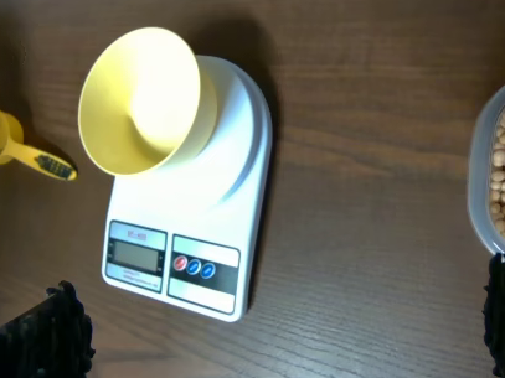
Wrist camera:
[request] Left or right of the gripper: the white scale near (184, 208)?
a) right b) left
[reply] b)
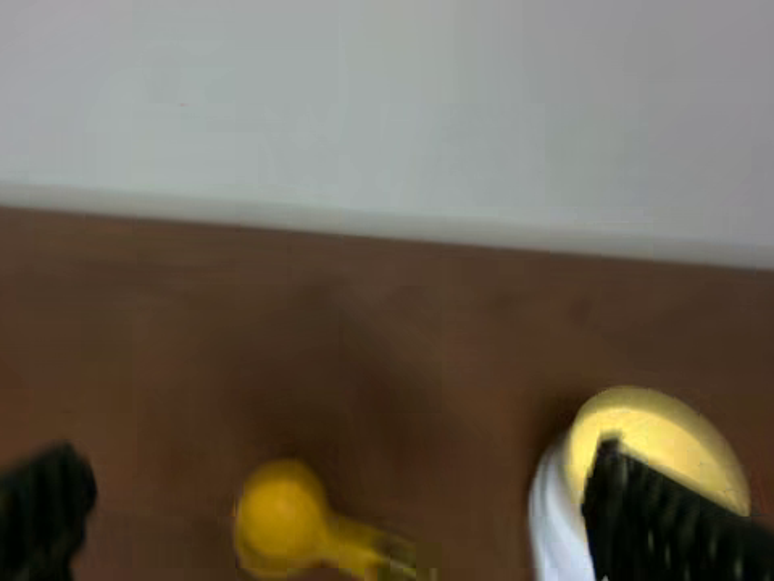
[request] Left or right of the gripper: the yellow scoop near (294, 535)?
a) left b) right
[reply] a)
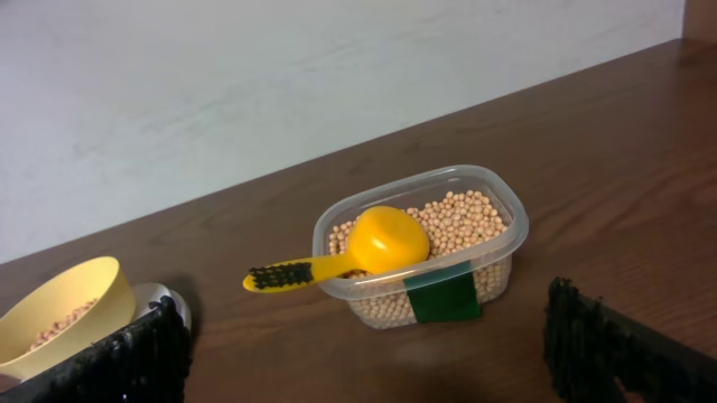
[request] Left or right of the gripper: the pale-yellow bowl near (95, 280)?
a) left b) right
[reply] a)
